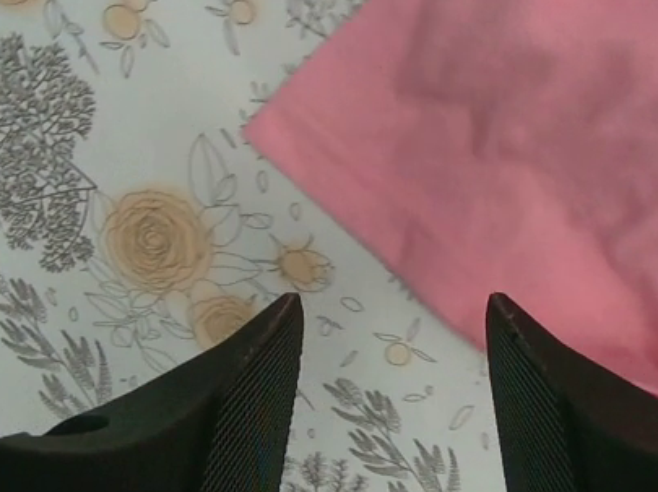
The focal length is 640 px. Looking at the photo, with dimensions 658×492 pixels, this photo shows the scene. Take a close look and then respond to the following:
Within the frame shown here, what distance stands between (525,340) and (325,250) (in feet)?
0.422

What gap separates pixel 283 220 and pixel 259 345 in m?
0.124

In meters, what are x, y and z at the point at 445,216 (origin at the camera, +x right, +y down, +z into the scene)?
(0.041, -0.010, 0.219)

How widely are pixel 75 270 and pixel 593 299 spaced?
0.192 meters

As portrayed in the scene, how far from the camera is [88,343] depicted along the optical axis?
0.259 meters

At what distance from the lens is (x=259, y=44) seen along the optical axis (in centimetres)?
21.5

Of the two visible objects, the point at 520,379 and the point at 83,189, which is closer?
the point at 520,379

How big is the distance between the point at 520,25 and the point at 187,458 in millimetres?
174

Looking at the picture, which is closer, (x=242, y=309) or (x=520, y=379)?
(x=520, y=379)

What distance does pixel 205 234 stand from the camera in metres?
0.238

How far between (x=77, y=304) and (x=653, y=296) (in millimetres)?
214

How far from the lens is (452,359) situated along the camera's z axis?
23.4 cm

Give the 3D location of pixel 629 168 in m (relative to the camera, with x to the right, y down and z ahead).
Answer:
(0.100, -0.026, 0.202)

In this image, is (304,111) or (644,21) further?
(304,111)

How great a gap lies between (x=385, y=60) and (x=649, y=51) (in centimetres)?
8.3

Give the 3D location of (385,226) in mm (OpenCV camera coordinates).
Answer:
(20, -7, 224)

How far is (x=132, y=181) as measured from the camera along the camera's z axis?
0.237 m

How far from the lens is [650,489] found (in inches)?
1.93

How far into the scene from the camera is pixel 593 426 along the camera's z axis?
0.071 m

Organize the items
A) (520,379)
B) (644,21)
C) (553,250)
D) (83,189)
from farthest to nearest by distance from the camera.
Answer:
(83,189), (553,250), (644,21), (520,379)

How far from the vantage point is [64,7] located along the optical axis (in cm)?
22.4

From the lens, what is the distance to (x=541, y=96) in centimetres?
20.2

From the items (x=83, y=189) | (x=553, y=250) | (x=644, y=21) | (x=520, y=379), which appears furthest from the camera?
(x=83, y=189)
